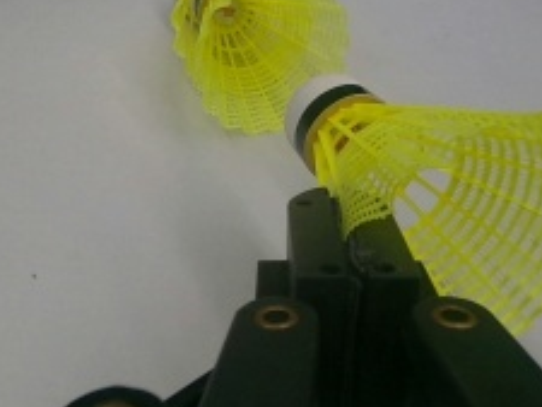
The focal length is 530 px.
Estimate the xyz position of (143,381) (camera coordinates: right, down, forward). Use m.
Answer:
(-0.035, 0.050, 0.147)

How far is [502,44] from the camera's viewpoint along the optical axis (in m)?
0.295

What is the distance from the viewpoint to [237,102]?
0.733ft

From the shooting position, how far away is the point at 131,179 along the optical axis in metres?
0.194

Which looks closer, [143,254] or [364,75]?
[143,254]

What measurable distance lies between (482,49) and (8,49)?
24.2 cm

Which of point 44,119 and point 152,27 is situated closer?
point 44,119

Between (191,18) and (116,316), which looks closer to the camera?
(116,316)

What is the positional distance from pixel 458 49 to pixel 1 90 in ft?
0.748

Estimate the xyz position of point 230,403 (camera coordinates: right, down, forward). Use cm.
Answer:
(-0.4, 2.1, 5.6)

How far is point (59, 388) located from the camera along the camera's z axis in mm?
143

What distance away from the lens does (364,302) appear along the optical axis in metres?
0.077

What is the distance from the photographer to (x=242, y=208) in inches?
7.56

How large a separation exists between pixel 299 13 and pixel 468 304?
17.9 centimetres

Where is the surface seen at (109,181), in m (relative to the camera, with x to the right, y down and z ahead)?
(-0.058, -0.008, 0.192)

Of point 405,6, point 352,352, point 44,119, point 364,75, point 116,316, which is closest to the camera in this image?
point 352,352

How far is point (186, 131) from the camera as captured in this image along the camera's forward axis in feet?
0.704

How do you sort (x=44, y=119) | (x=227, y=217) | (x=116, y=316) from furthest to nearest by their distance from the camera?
(x=44, y=119), (x=227, y=217), (x=116, y=316)

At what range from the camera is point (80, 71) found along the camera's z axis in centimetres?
23.1

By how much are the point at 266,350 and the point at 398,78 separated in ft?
0.722

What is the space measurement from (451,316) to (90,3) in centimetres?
25.6

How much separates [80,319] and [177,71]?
12.6 cm

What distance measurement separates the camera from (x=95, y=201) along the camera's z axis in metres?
0.186
